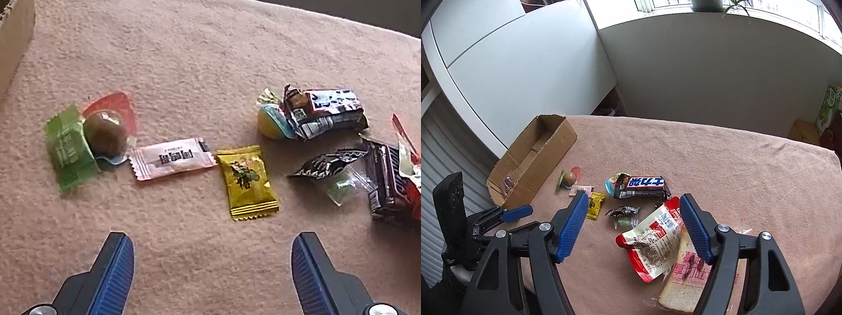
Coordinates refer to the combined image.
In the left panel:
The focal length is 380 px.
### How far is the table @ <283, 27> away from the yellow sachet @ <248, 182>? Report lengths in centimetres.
Somewhere around 18.6 centimetres.

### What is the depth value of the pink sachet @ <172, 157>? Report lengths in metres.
Looks like 0.215 metres.

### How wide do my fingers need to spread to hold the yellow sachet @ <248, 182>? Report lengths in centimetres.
About 2.6 centimetres, judging by the image.

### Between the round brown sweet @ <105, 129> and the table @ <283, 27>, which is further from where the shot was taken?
The table sits farther back.

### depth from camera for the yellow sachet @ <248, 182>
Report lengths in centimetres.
The yellow sachet @ <248, 182> sits about 21.4 centimetres away.

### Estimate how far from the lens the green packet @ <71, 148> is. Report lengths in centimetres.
About 19.5 centimetres from the camera.

